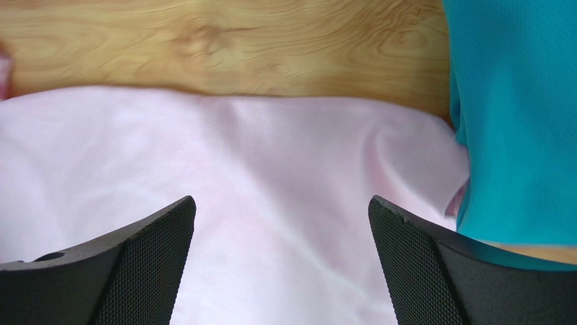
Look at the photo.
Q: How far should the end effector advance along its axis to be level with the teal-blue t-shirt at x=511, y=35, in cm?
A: 3.0
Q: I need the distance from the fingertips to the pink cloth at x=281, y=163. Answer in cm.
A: 5.5
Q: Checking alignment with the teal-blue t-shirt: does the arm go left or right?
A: right
